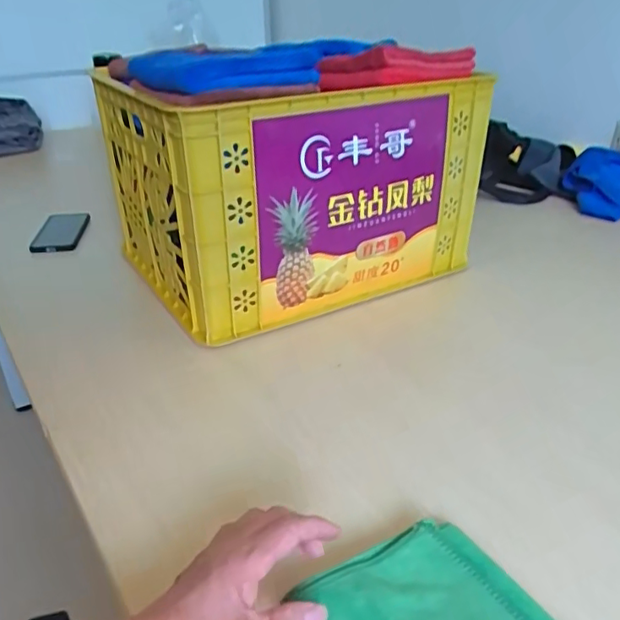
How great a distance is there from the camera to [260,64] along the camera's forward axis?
2.240 ft

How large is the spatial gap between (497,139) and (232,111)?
1079mm

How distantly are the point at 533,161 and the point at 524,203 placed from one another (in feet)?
0.660

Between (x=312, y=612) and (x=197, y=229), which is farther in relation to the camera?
(x=197, y=229)

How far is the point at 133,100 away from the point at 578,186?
38.47 inches

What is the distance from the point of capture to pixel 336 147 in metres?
0.693

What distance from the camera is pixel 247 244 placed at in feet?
2.238

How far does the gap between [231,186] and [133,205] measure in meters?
0.287

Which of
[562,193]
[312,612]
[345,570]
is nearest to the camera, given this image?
[312,612]

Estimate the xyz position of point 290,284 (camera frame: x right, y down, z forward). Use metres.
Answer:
(-0.026, -0.034, 0.745)

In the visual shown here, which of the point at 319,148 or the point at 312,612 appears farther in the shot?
the point at 319,148

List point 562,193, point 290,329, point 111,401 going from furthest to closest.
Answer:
point 111,401 → point 562,193 → point 290,329

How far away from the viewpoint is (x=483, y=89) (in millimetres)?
821

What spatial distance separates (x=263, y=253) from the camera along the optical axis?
70.2 centimetres

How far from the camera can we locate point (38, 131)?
1.779 metres

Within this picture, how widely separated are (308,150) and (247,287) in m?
0.181

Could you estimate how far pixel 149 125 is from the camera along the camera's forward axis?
0.679 m

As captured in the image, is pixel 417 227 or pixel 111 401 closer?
pixel 417 227

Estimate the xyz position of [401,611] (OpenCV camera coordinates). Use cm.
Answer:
(6.2, 20.4, 38.7)

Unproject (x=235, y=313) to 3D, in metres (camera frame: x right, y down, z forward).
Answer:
(-0.095, 0.005, 0.724)

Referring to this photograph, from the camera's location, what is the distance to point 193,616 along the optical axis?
332 millimetres

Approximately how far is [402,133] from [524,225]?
0.602 metres

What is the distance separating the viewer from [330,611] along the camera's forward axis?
0.378m
